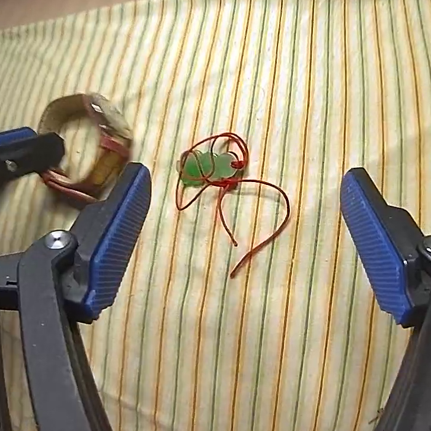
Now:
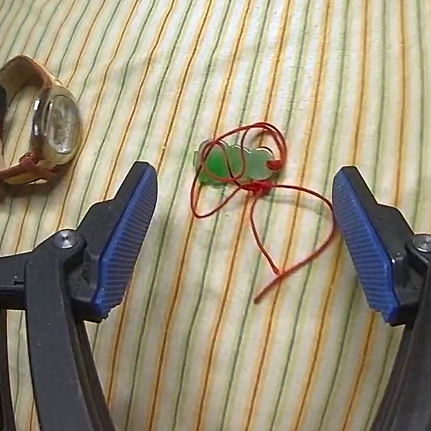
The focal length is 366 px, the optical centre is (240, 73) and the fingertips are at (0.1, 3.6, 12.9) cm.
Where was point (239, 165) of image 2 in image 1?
[209, 167]
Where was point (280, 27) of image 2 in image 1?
[239, 54]
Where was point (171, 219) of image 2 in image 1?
[163, 215]
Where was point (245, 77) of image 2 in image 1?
[212, 98]
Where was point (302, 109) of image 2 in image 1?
[259, 118]
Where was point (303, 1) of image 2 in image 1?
[258, 29]
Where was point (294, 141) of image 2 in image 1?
[254, 145]
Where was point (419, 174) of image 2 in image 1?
[362, 163]
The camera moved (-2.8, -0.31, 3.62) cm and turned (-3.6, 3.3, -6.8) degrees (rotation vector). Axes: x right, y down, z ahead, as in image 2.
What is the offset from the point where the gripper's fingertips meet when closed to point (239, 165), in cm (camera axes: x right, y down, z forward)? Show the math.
Match in image 1: (209, 167)
Lens distortion: small
Without the rotation = (209, 167) rotated by (3.6, -3.3, 6.8) degrees = (179, 138)
Disparity in x = 179 - 239 = -60 px
Pixels from centre = 179 - 240 = -61 px
Depth = (focal length * move right - pixels from centre * move ahead) / disparity = (366 * (-2.8) - (-61) * 3.62) / (-60) = (-1024.8 - (-220.82)) / (-60) = -803.98 / (-60) = 13.4 cm
Right of the camera = (x - centre x) * depth / focal length = (239 - 240) * 13.4 / 366 = 0.0 cm
Down from the camera = (y - centre y) * depth / focal length = (165 - 73) * 13.4 / 366 = 3.4 cm
Offset = (right, down, depth) - fingertips = (0.0, 3.4, 13.4) - (0.1, 3.6, 12.9) = (-0.1, -0.2, 0.5) cm
Between the fingers? yes
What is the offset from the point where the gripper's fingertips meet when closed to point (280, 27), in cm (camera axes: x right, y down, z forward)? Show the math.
Match in image 1: (239, 54)
Lens distortion: small
Without the rotation = (239, 54) rotated by (3.6, -3.3, 6.8) degrees = (222, 30)
Disparity in x = 222 - 280 = -58 px
Pixels from centre = 222 - 240 = -18 px
Depth = (focal length * move right - pixels from centre * move ahead) / disparity = (366 * (-2.8) - (-18) * 3.62) / (-58) = (-1024.8 - (-65.16)) / (-58) = -959.64 / (-58) = 16.5 cm
Right of the camera = (x - centre x) * depth / focal length = (280 - 240) * 16.5 / 366 = 1.8 cm
Down from the camera = (y - centre y) * depth / focal length = (27 - 73) * 16.5 / 366 = -2.1 cm
Offset = (right, down, depth) - fingertips = (1.8, -2.1, 16.5) - (0.1, 3.6, 12.9) = (1.7, -5.7, 3.6) cm
Between the fingers? no
